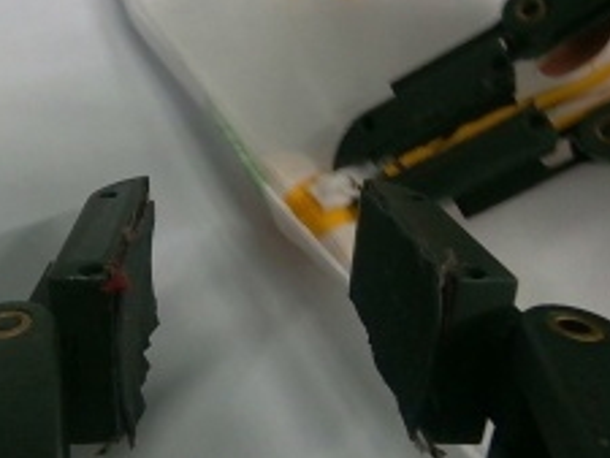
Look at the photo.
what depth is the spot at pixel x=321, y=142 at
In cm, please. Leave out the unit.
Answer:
16.3
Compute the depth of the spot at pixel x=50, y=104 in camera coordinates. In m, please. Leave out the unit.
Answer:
0.128
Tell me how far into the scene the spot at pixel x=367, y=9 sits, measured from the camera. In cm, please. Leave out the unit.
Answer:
19.5
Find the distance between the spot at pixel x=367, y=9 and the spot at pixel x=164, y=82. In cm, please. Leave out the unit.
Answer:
8.2
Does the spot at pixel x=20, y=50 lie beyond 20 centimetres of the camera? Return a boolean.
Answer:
False
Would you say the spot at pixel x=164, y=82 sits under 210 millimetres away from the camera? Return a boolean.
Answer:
True
